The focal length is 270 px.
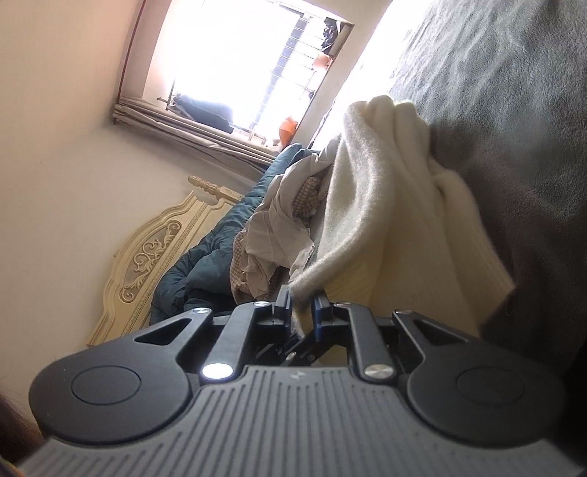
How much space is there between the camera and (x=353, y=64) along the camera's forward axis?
6.722 feet

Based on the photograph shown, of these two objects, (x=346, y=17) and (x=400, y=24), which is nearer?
(x=400, y=24)

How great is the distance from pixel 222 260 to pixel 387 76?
3.074ft

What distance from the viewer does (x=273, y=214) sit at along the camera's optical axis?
81.7 cm

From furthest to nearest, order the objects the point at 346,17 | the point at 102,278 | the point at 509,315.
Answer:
the point at 346,17 → the point at 102,278 → the point at 509,315

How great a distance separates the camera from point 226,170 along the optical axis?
8.810 feet

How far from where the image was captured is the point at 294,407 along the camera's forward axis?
0.152ft

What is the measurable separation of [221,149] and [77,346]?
81.18 inches

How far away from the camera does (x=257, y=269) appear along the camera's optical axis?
33.65 inches

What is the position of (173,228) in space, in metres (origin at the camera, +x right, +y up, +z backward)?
(-0.890, -0.013, -1.822)

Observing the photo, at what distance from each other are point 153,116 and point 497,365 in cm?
308.8

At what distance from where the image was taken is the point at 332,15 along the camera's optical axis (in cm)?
192.0

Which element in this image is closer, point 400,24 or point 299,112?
point 400,24

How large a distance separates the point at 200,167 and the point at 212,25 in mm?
1700

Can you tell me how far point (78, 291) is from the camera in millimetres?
1238

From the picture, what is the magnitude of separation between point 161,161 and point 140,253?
1204mm

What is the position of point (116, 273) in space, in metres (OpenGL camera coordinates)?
(-1.093, -0.286, -1.373)

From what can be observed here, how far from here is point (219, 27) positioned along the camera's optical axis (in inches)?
95.12

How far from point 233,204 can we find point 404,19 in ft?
6.28

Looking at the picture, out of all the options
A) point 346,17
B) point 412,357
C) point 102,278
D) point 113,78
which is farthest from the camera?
point 113,78

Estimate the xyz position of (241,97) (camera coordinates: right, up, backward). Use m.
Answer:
(-0.679, 1.569, -3.026)

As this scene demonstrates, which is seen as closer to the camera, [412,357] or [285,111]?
[412,357]

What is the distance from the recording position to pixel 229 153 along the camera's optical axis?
249.8 cm
